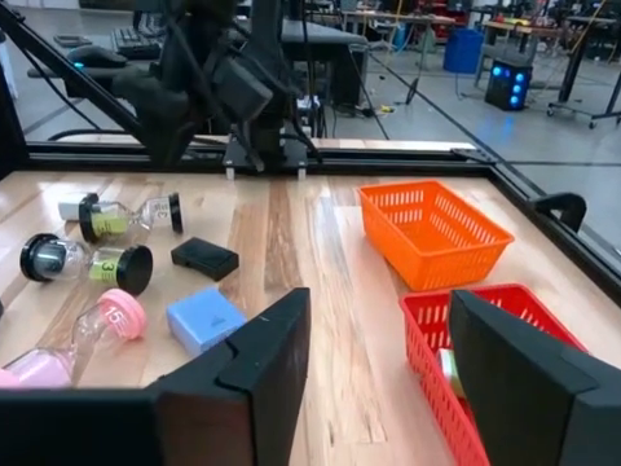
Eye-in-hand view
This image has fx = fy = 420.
Tell me the distance from the viewpoint to the spot at (174, 201). (in mm)
493 millimeters
Tell me the distance from the viewpoint to the spot at (135, 378). (in mm)
321 millimeters
Tell me the distance from the viewpoint to the spot at (170, 77). (in mm)
396 millimeters
Tell me the distance from the viewpoint to the spot at (347, 163). (in mm)
668 millimeters
